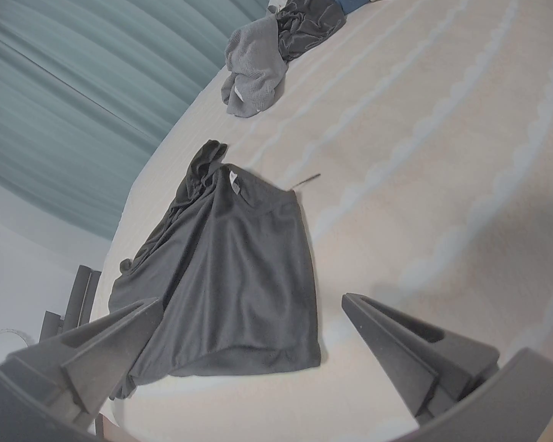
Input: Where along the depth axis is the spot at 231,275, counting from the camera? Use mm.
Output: approx. 196 millimeters
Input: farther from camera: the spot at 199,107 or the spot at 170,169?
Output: the spot at 199,107
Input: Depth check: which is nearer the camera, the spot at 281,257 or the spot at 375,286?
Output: the spot at 375,286
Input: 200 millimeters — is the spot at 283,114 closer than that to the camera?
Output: no
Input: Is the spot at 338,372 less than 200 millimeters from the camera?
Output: yes
